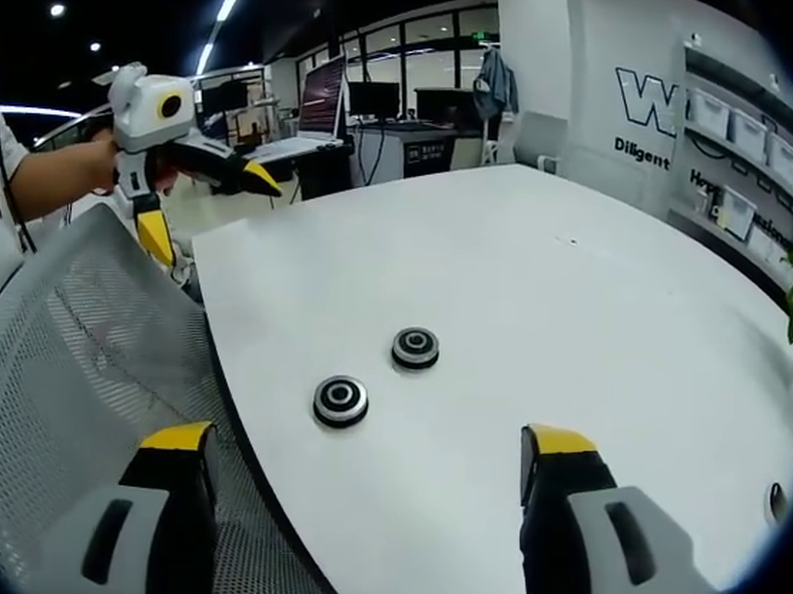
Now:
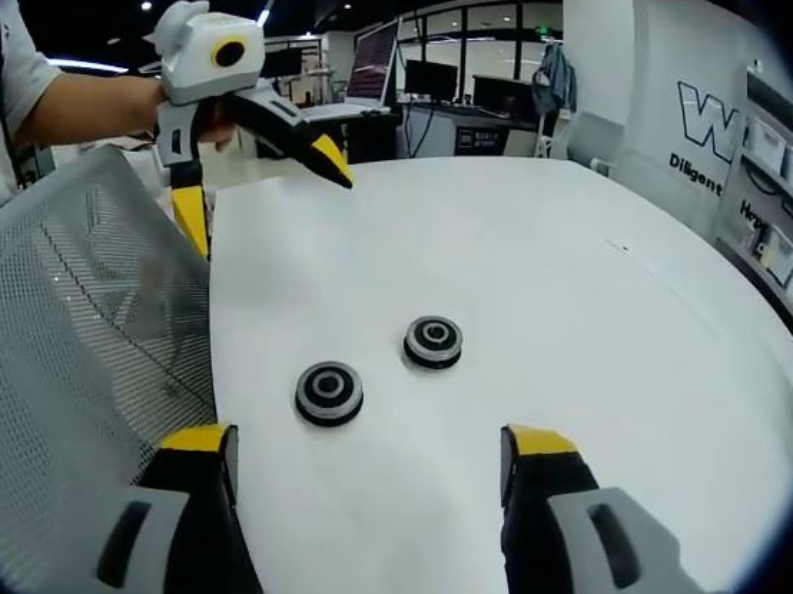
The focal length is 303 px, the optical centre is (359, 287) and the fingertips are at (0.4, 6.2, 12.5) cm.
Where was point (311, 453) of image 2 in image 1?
[332, 449]
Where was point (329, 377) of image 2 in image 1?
[340, 387]
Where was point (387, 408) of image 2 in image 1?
[386, 407]
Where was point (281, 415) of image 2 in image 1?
[301, 421]
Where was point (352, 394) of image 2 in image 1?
[360, 399]
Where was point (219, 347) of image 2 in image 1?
[232, 376]
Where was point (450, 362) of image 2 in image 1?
[431, 362]
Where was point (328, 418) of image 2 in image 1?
[341, 420]
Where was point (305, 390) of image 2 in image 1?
[321, 399]
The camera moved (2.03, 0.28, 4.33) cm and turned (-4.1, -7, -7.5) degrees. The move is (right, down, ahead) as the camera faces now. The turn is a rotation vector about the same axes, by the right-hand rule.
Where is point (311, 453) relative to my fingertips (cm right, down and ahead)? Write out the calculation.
In image 1: (332, 449)
Lens distortion: large, but it has little effect on this depth
Without the rotation = (332, 449) rotated by (4.1, 7, 7.5) degrees = (351, 419)
Parallax in x = 351 - 311 = 40 px
Pixels from centre = 351 - 359 = -8 px
Depth = (focal length · move right - pixels from centre · move ahead) / parallax = (303 · 2.03 - (-8) · 4.33) / 40 = (615.09 - (-34.64)) / 40 = 649.73 / 40 = 16.2 cm
Right of the camera ≈ -2.9 cm
Down from the camera ≈ 10.0 cm
From the fingertips = (right, down, depth) - fingertips = (-2.9, 10.0, 16.2) - (0.4, 6.2, 12.5) = (-3.3, 3.8, 3.7) cm
Would the fingertips close on that exact spot? no
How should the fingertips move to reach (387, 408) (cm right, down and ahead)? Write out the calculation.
In image 1: (386, 407)
Lens distortion: small
Without the rotation = (386, 407) rotated by (4.1, 7, 7.5) degrees = (408, 389)
Parallax in x = 408 - 387 = 21 px
Pixels from centre = 408 - 359 = 49 px
Depth = (focal length · move right - pixels from centre · move ahead) / parallax = (303 · 2.03 - 49 · 4.33) / 21 = (615.09 - 212.17) / 21 = 402.92 / 21 = 19.2 cm
Right of the camera ≈ 1.8 cm
Down from the camera ≈ 8.2 cm
From the fingertips = (right, down, depth) - fingertips = (1.8, 8.2, 19.2) - (0.4, 6.2, 12.5) = (1.4, 2.0, 6.7) cm
Would the fingertips close on that exact spot? no
